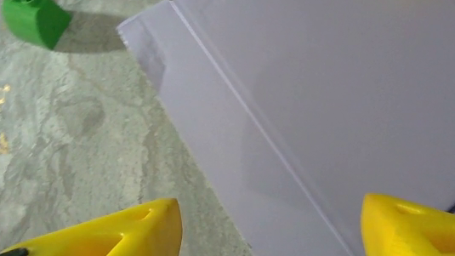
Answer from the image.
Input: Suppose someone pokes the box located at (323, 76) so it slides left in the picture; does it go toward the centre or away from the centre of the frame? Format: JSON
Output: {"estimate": "toward the centre"}
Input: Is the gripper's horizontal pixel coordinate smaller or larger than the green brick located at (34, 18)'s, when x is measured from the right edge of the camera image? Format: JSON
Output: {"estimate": "smaller"}
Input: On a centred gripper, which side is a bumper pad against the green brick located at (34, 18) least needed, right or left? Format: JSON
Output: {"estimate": "right"}
